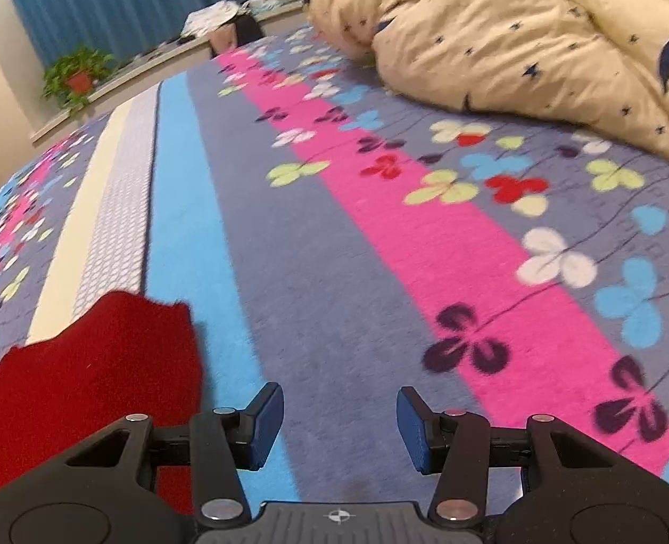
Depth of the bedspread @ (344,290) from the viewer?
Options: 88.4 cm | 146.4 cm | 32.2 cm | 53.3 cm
32.2 cm
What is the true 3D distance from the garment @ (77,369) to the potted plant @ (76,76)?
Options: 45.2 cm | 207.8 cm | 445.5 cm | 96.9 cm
207.8 cm
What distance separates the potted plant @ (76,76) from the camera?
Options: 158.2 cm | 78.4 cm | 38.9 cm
158.2 cm
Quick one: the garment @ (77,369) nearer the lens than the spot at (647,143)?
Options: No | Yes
Yes
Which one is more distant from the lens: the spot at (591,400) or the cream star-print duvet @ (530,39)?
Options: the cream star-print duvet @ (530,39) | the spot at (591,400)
the cream star-print duvet @ (530,39)
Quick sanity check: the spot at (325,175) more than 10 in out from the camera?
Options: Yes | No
Yes
